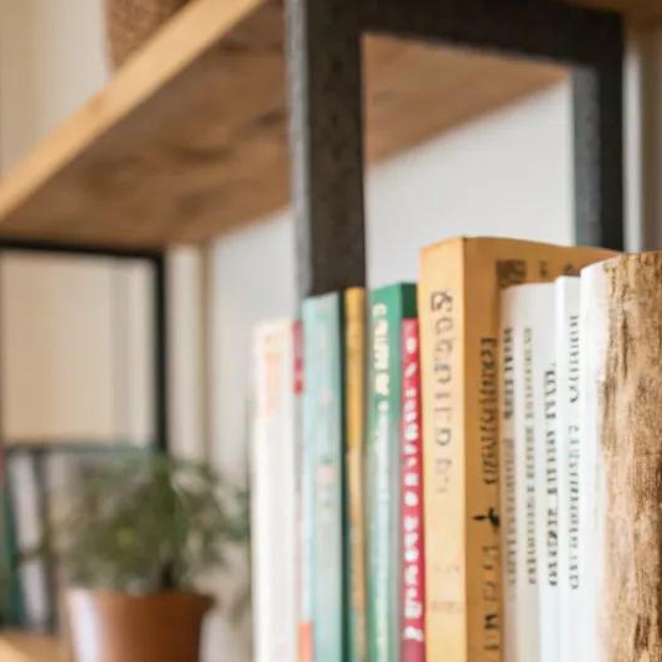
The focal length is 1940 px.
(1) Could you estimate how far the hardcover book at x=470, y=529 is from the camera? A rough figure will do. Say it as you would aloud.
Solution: Eighty-one centimetres
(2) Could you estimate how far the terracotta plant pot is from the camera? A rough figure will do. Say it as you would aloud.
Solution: One hundred thirty-six centimetres
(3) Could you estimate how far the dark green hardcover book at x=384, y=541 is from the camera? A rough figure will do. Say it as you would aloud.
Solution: Eighty-eight centimetres
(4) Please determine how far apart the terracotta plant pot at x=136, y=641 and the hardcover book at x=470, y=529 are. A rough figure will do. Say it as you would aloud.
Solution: Sixty centimetres
